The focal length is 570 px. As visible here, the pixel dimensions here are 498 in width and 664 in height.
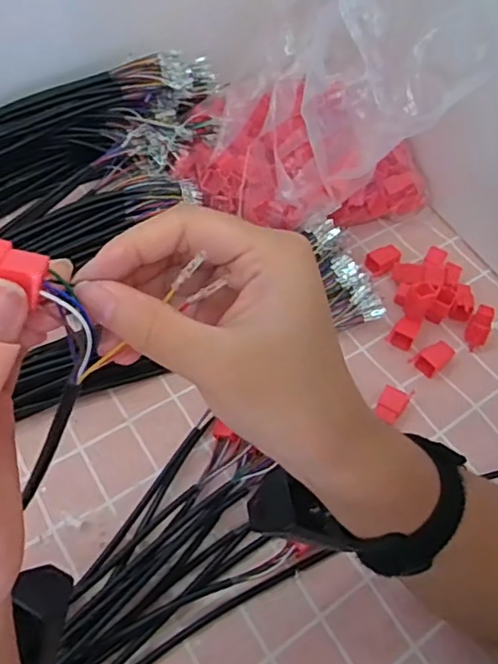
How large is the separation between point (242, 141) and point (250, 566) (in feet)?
1.163

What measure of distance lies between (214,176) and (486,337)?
281 millimetres

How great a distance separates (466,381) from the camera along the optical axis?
47.2 centimetres

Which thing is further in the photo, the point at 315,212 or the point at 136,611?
the point at 315,212

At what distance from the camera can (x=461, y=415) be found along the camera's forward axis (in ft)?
1.490

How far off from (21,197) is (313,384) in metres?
0.465

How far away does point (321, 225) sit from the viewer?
505mm

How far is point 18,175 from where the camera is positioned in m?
0.552

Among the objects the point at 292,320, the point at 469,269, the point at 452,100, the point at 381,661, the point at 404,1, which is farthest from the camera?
the point at 469,269

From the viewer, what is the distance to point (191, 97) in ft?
1.830

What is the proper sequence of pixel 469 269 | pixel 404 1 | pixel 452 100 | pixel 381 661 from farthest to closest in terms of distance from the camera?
pixel 469 269
pixel 404 1
pixel 452 100
pixel 381 661

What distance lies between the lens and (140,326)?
188mm

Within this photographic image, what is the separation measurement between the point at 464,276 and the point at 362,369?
0.496 feet

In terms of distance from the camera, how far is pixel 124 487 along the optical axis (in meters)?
0.427

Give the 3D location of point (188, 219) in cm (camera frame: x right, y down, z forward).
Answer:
(-2.1, -3.8, 19.4)

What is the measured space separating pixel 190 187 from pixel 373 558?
0.366 metres

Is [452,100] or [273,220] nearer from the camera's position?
[452,100]

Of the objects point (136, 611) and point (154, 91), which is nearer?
point (136, 611)

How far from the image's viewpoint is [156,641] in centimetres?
37.2

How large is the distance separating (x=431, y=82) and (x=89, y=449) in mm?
387

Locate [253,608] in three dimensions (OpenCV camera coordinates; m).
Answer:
(0.003, 0.179, 0.382)

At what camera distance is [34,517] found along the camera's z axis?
0.407 meters

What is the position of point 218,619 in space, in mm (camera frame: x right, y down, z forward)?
(-19, 184, 379)
